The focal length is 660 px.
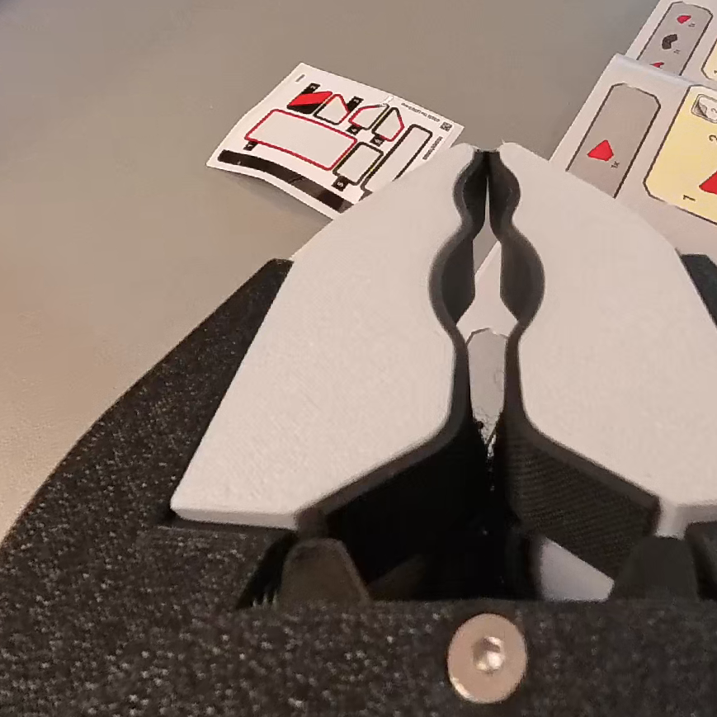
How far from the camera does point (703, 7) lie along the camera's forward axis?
21.4 cm

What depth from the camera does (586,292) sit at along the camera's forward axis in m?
0.09

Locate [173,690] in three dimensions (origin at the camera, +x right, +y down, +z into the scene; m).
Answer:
(-0.012, 0.023, 0.059)

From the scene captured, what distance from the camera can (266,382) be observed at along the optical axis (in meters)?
0.08

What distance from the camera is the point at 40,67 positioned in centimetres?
24.0

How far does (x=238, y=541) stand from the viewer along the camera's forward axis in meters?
0.07

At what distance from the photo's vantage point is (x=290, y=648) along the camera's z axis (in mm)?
59

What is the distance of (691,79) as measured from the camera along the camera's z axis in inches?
7.88

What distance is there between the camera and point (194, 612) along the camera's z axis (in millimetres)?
67

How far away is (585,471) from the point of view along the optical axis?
0.07 m
